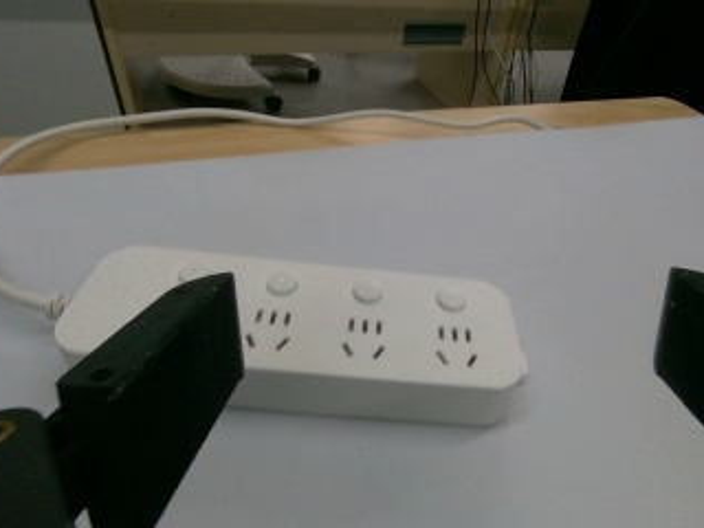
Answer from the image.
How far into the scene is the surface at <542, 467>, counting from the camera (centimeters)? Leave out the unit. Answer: 20.4
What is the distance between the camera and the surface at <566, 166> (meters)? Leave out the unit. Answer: 0.413
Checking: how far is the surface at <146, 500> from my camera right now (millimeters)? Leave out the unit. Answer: 71
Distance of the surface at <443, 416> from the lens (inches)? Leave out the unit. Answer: 8.4
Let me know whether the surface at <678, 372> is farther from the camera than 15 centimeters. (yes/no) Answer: No
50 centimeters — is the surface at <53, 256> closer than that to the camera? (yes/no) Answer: Yes
